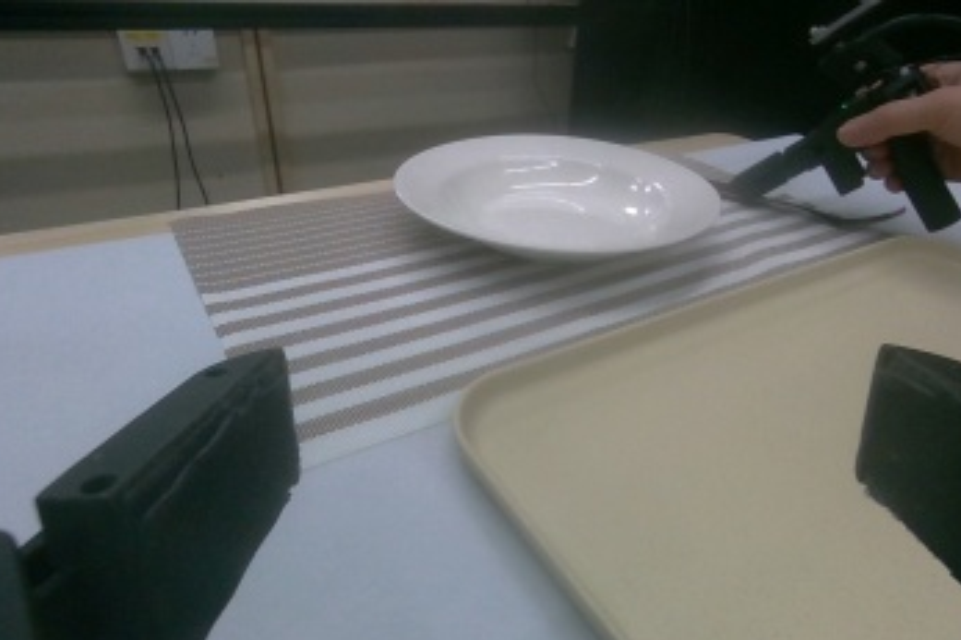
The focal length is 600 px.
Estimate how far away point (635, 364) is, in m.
0.29
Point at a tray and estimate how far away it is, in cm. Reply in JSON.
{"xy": [660, 444], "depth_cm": 24.1}
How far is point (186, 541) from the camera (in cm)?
6.4
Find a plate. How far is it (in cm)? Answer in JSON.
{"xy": [552, 198], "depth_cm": 45.2}
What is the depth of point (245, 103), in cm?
133.5
